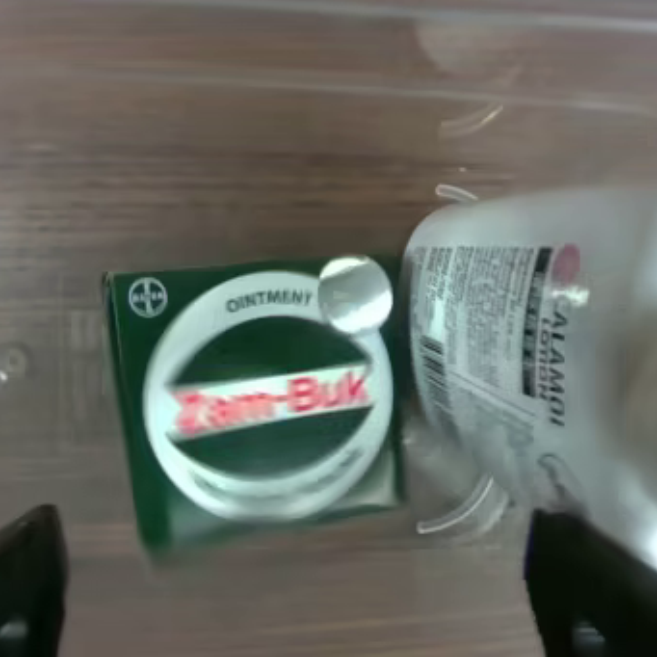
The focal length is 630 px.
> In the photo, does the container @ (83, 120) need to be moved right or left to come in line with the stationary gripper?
Right.
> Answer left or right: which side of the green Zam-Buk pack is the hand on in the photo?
Right.
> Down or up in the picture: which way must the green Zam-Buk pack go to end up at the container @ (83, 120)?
Up.
